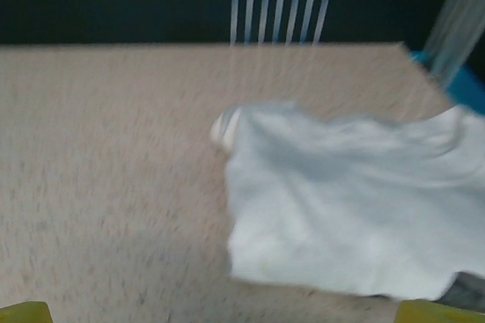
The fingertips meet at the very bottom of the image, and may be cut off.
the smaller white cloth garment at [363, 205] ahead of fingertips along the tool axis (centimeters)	12
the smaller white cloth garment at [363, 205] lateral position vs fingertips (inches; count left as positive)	-4
